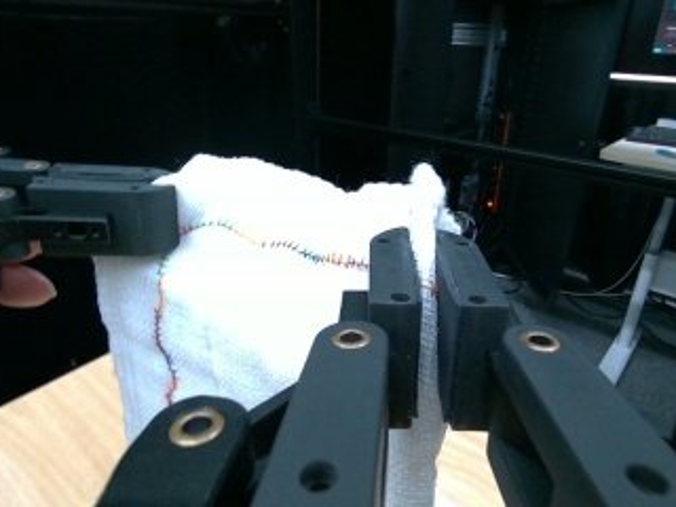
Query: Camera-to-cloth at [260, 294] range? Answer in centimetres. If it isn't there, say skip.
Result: 14.4
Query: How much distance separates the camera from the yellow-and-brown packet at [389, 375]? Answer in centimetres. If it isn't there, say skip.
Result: skip
